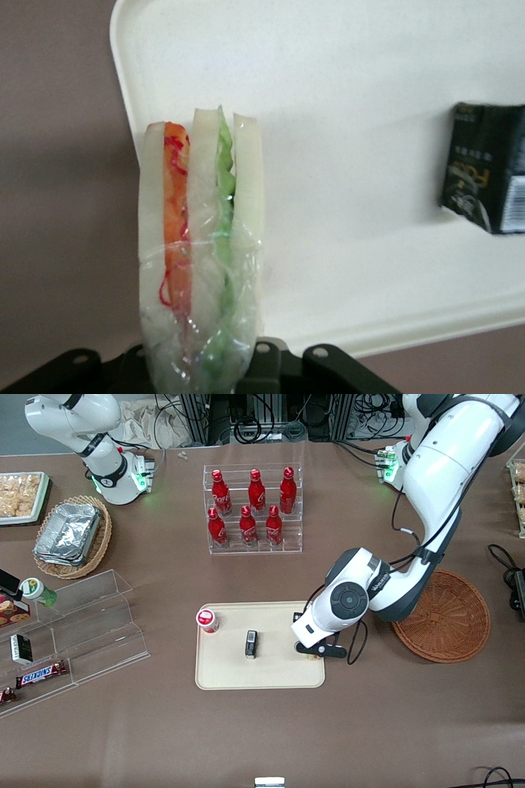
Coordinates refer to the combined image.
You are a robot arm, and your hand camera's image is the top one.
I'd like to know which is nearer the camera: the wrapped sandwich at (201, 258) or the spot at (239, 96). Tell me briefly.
The wrapped sandwich at (201, 258) is closest.
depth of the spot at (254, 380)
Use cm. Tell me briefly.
Somewhere near 9.1 cm.
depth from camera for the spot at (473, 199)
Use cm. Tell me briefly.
I'd estimate 21.0 cm.
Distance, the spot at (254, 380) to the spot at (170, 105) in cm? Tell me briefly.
About 16.6 cm apart.
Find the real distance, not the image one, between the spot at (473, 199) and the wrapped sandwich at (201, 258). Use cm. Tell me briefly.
About 17.9 cm apart.
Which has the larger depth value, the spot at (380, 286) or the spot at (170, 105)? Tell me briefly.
I'd go with the spot at (380, 286).
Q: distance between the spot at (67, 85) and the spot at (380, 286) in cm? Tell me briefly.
Just about 25.0 cm.
